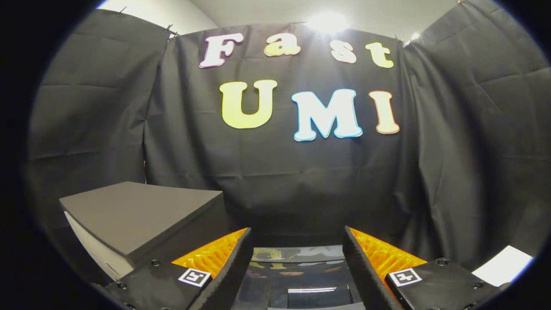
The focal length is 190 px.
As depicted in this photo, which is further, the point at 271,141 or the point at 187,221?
the point at 271,141

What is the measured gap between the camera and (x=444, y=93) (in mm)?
652

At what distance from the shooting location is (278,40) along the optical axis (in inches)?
39.40

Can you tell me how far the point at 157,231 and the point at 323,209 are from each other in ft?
2.779

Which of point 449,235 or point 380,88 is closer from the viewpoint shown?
point 449,235

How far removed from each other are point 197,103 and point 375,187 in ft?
3.685

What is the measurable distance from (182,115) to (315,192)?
880 millimetres

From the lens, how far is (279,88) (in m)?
0.974

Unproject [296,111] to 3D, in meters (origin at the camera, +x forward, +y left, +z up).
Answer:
(0.947, -0.106, 0.258)

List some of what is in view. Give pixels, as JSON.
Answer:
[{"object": "washing machine", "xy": [297, 298]}, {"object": "dark box", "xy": [143, 219]}]

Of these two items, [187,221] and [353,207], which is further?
[353,207]

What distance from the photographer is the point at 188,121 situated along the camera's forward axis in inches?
37.85

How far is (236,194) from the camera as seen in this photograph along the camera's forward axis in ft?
3.127

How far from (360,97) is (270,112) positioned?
1.687ft

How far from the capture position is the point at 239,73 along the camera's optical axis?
999mm

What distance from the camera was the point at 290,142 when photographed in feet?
3.084

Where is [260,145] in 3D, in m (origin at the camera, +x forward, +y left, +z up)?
(0.956, 0.077, 0.055)

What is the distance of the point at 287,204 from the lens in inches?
36.31
